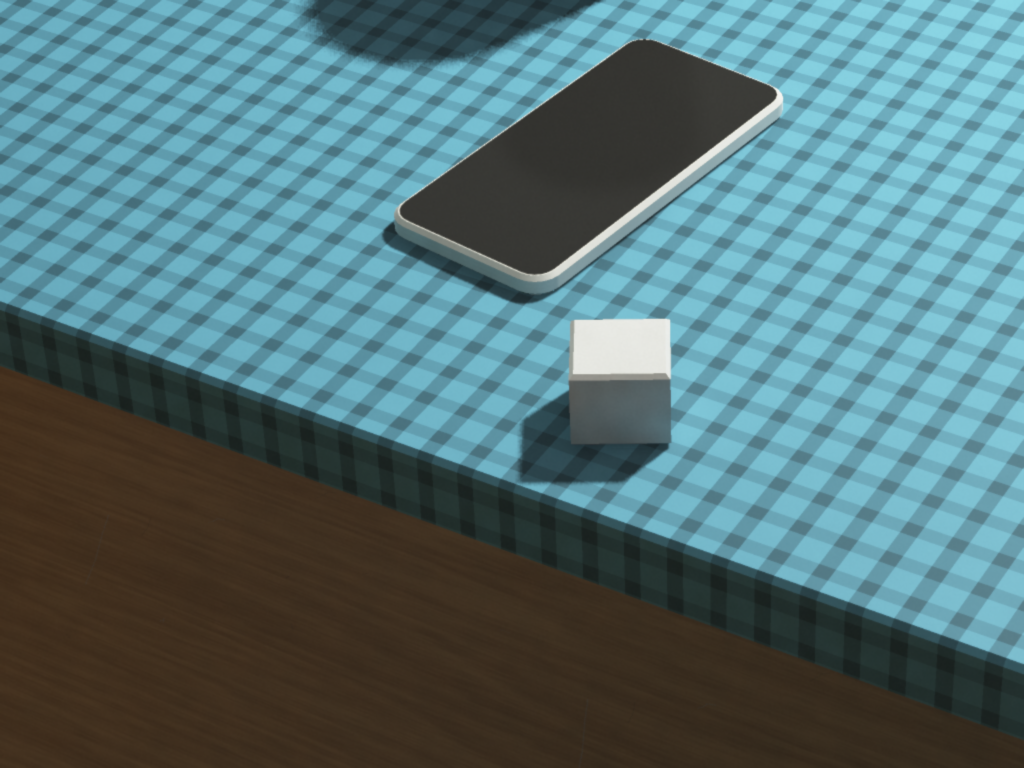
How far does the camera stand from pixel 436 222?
1078 mm

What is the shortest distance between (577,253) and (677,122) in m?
0.086

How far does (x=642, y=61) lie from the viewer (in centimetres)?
115.4

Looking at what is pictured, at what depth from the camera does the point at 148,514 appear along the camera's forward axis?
201.9 centimetres

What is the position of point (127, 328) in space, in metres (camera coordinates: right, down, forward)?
(-0.130, -0.019, 1.051)

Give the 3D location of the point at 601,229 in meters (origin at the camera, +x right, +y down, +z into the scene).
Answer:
(0.031, -0.053, 1.071)

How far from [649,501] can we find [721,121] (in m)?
0.202

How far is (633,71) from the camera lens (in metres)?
1.149

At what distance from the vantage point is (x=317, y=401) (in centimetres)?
101.6

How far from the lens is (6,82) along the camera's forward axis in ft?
3.857

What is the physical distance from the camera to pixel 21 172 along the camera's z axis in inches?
44.40

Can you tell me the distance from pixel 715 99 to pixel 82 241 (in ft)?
0.767

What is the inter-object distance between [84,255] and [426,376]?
0.142 meters

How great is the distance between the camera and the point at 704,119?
112.2 cm

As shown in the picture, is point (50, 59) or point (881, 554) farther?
point (50, 59)

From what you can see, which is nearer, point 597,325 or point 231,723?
point 597,325
